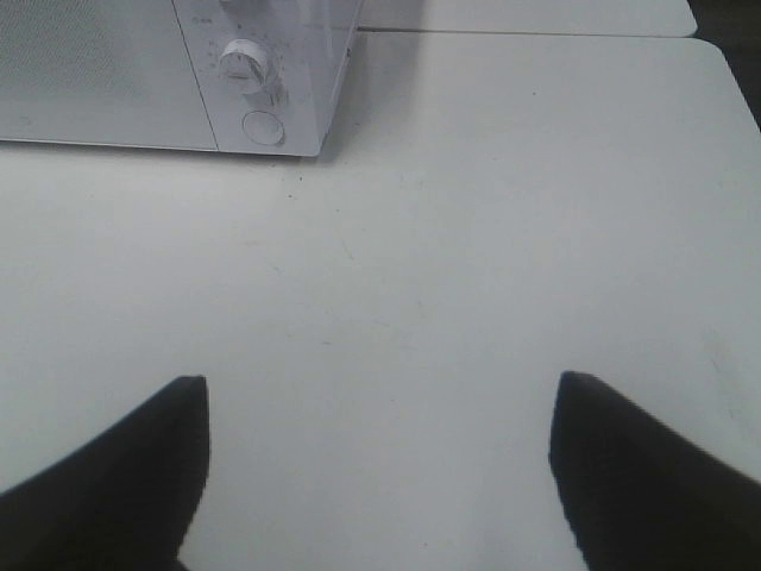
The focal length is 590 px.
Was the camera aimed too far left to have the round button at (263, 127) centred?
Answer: No.
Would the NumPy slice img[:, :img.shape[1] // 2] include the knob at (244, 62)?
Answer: Yes.
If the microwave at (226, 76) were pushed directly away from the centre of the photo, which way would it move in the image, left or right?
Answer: Left.
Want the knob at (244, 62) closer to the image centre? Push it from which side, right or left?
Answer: Left.
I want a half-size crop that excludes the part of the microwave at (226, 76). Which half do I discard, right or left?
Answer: Left.
